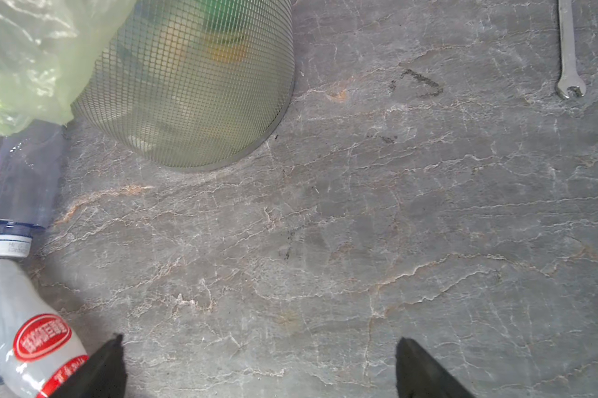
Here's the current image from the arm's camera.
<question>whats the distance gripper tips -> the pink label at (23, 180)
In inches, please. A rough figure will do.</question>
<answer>13 in</answer>
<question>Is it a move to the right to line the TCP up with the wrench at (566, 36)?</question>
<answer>yep</answer>
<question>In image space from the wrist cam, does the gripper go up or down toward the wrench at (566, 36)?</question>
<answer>up</answer>
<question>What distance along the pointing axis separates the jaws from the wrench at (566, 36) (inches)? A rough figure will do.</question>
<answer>10 in</answer>
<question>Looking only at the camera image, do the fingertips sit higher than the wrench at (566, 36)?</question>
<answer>nope</answer>
